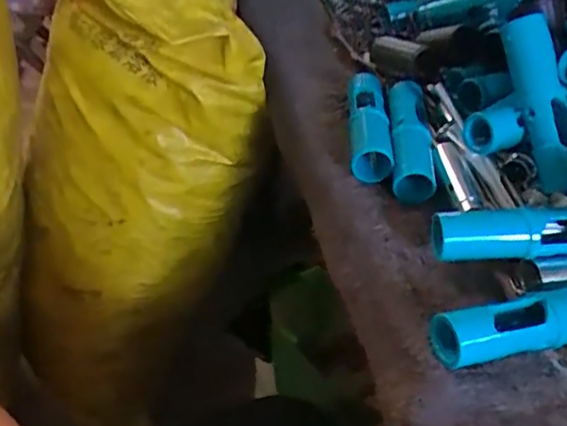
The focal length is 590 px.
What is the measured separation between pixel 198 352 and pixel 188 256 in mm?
188

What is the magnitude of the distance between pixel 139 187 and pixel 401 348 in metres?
0.373

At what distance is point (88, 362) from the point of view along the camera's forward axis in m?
0.802

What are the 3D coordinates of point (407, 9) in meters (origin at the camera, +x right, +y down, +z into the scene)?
(0.131, -0.215, 0.627)

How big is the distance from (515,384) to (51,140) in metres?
0.613

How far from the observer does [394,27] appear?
0.617 m

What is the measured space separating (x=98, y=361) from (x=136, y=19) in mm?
490

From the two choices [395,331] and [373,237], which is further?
[373,237]

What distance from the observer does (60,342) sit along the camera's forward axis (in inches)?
31.36

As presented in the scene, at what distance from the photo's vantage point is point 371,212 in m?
0.403

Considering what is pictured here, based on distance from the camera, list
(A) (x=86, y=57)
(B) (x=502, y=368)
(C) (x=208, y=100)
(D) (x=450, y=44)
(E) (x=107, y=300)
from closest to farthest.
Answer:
(B) (x=502, y=368), (D) (x=450, y=44), (C) (x=208, y=100), (A) (x=86, y=57), (E) (x=107, y=300)

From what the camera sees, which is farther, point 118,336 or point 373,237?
point 118,336

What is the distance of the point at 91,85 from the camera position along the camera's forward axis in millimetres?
647

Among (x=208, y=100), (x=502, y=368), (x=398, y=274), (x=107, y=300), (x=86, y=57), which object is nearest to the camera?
(x=502, y=368)

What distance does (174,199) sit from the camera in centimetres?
63.3

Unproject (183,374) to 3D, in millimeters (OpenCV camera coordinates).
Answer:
(-137, 222, 804)

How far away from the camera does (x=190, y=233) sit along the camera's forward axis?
0.664 m

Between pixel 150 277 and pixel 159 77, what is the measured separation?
0.234 m

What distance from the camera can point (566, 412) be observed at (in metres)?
0.302

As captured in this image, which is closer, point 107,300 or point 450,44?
point 450,44

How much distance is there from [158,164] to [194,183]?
0.158ft

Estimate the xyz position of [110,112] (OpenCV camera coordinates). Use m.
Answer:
(-0.199, -0.116, 0.674)

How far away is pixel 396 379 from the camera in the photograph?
332 millimetres
